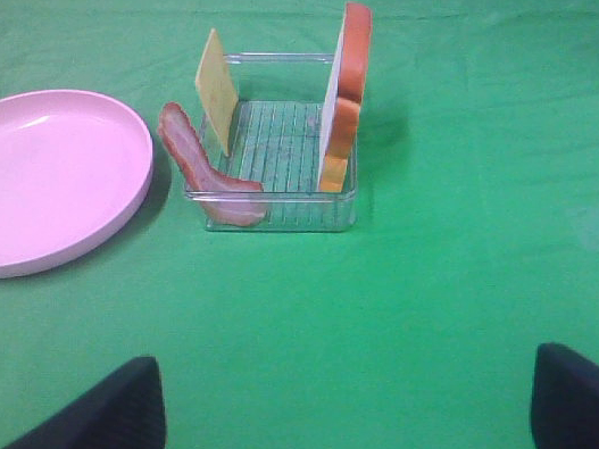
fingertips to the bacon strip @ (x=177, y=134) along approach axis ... 32.5 cm
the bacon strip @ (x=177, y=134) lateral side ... left
